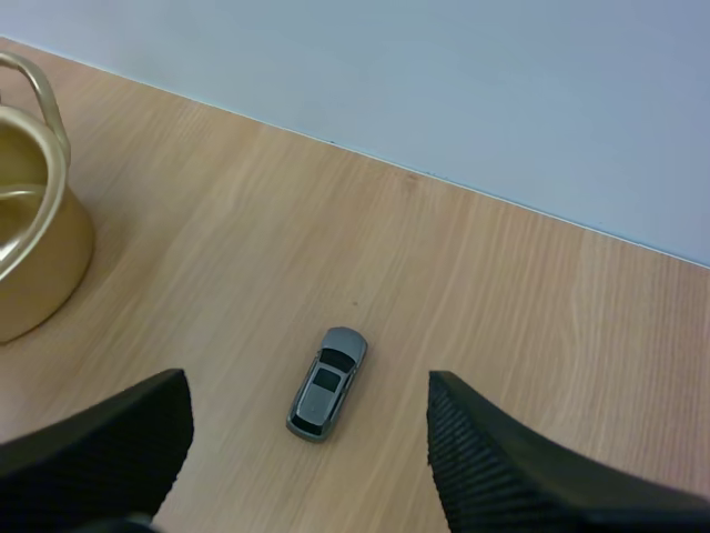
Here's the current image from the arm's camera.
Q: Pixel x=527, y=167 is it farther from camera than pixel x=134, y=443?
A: yes
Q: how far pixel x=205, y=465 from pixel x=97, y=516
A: 18.0 cm
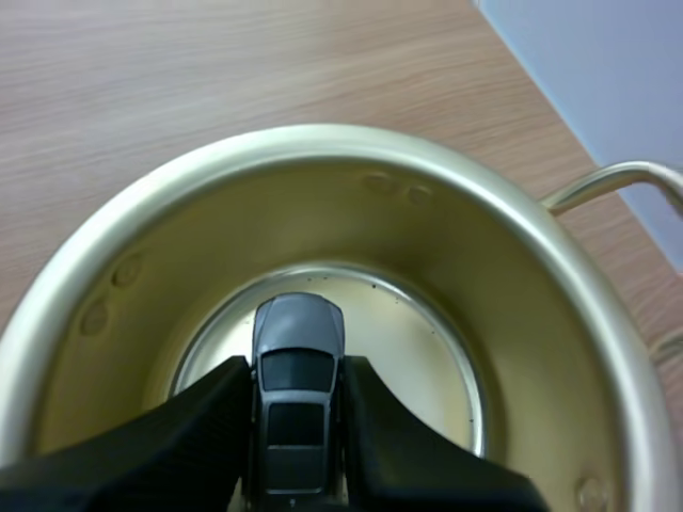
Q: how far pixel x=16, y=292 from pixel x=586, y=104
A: 28.4 cm
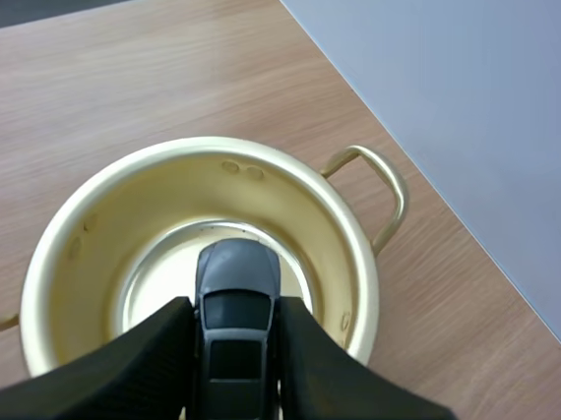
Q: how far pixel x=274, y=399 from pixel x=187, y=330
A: 2.9 cm
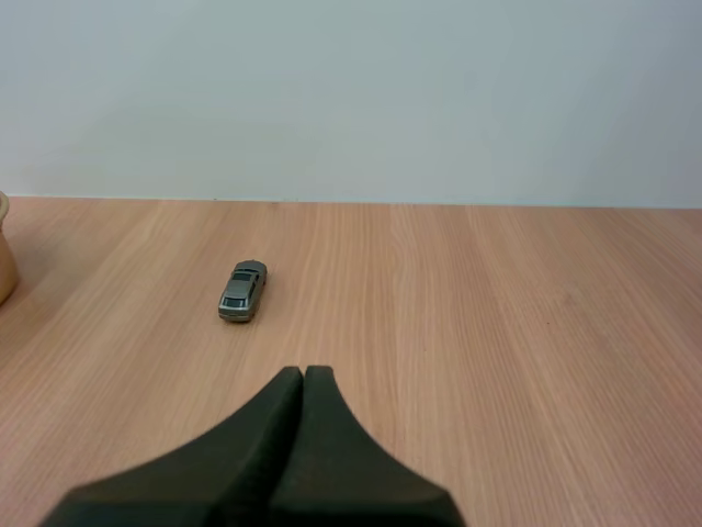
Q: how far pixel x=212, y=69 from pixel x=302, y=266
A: 21.0 cm
